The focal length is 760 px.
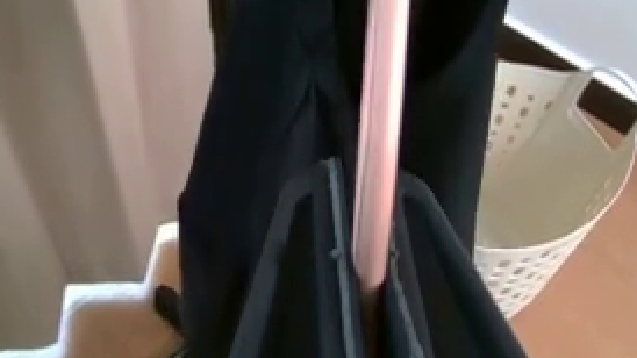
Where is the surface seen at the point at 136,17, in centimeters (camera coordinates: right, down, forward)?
(-23.6, -20.7, 98.3)

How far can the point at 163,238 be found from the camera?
4.435 feet

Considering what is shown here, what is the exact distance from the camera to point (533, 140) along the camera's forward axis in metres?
1.34

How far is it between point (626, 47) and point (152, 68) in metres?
0.96

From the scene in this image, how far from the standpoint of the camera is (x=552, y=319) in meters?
1.37

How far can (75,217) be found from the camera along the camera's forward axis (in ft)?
3.73

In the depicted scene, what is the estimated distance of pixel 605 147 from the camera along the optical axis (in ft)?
4.06

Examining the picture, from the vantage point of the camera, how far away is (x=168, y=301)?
1.31 meters

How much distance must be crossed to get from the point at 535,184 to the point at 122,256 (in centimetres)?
73.3

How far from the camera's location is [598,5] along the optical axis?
1515 mm

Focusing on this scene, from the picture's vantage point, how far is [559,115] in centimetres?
129.0

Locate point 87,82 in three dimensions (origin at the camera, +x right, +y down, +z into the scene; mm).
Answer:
(-285, -117, 930)

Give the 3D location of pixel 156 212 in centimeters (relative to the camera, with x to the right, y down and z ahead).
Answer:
(-27.8, 5.9, 128.8)

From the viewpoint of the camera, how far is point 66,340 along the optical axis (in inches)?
49.61
